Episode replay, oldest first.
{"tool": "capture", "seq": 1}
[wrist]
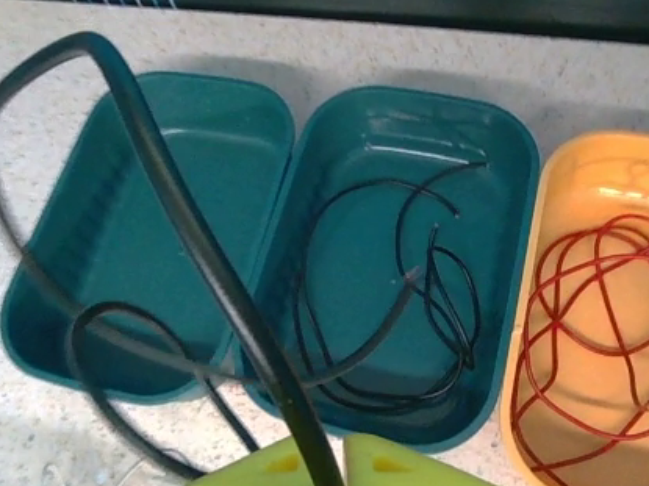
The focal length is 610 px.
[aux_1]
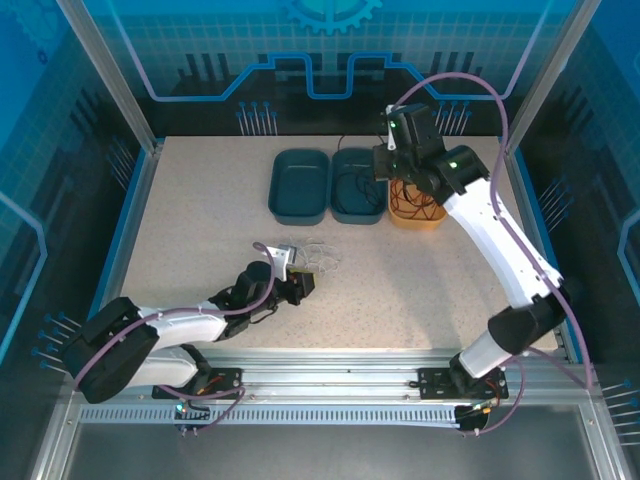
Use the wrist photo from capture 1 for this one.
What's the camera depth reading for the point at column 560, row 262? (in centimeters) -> 43.3
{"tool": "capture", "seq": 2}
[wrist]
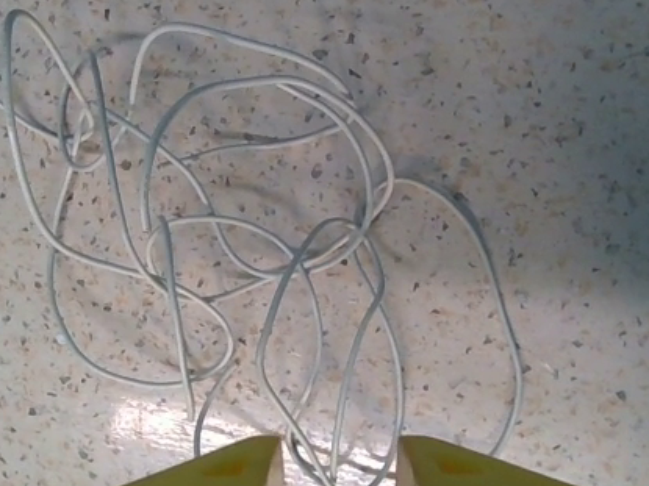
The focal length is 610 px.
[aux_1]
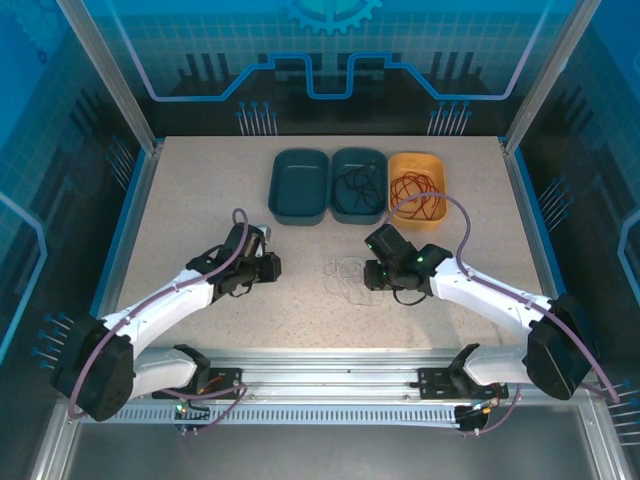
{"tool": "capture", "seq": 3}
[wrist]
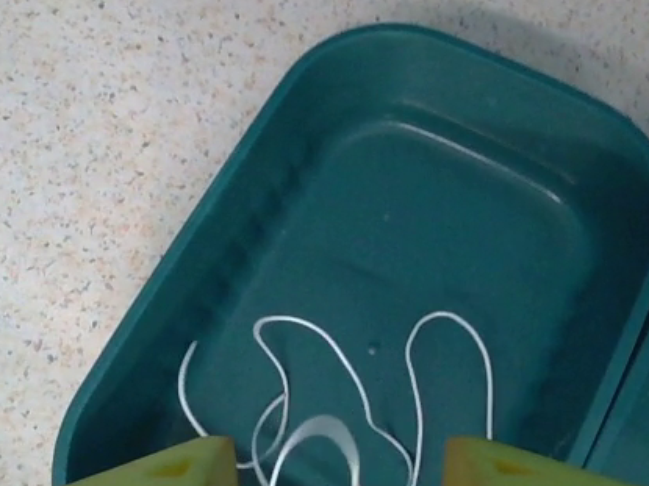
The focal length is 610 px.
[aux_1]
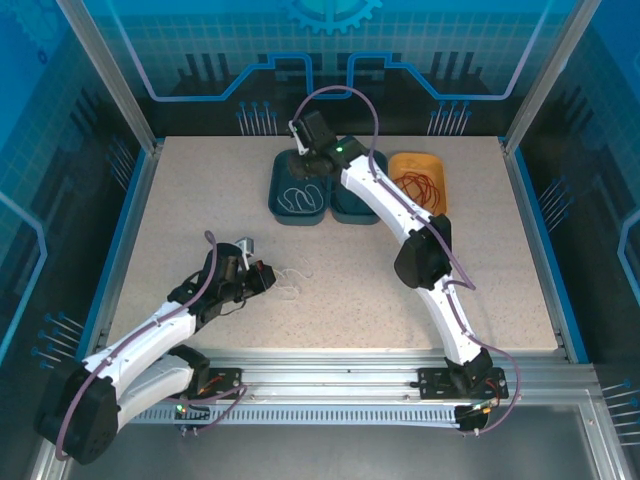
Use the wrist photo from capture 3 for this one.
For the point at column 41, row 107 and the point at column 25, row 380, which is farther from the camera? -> point at column 41, row 107
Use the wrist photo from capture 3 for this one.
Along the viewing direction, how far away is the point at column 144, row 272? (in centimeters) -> 30.3
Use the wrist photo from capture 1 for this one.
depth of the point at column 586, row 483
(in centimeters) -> 37.8
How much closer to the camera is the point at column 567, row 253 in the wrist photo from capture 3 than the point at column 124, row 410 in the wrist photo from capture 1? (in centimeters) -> 15.7
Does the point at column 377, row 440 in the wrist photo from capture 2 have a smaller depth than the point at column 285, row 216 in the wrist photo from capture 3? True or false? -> True.
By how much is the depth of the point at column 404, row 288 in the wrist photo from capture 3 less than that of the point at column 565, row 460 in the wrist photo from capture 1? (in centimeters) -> 9.7
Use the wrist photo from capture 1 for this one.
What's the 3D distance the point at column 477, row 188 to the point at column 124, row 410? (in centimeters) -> 30.8
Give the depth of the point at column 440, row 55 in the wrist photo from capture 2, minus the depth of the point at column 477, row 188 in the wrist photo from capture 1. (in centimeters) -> -29.7
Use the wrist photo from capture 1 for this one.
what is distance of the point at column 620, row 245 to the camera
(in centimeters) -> 43.7
